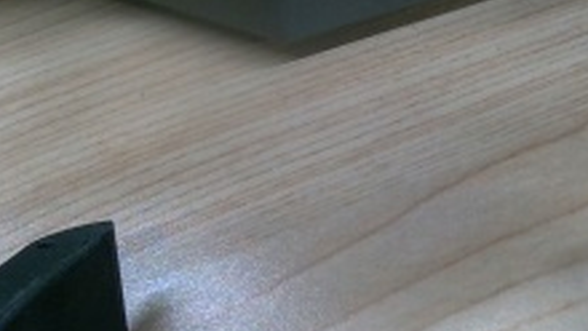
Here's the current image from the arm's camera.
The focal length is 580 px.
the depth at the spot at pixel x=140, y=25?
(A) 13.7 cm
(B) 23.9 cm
(A)
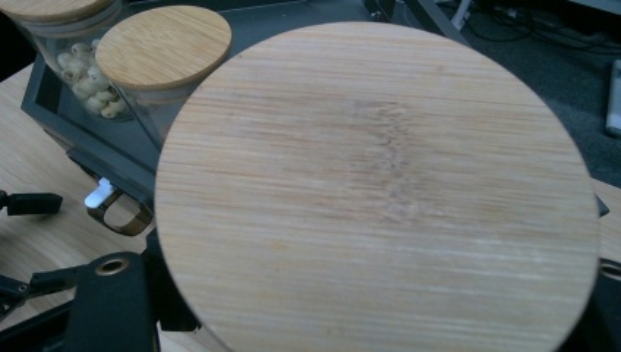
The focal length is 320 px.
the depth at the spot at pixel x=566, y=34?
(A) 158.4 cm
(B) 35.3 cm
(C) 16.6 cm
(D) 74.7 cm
(A)
